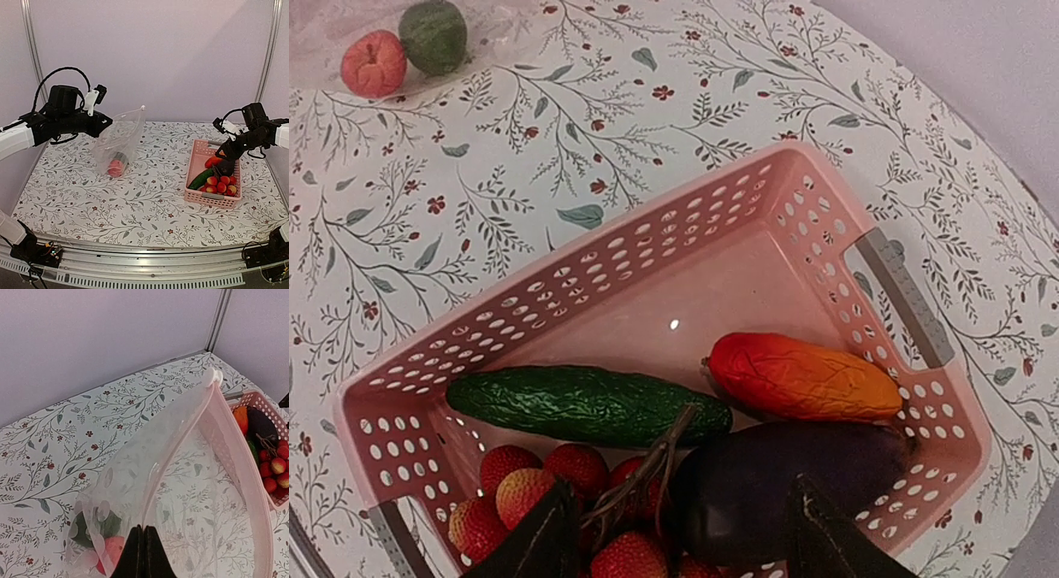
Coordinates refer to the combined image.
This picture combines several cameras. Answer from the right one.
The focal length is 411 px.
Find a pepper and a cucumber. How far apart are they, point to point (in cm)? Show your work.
Pepper: pixel (807, 376), depth ~ 20.4 cm
Cucumber: pixel (582, 403), depth ~ 20.3 cm
Offset across the image ~ 11.8 cm
Depth offset = 20.4 - 20.3 = 0.1 cm
Distance = sqrt(offset across the image**2 + depth offset**2) = sqrt(11.8**2 + 0.1**2) = 11.8 cm
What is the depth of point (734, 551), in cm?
16.6
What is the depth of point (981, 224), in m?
0.292
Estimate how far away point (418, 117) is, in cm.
29.9
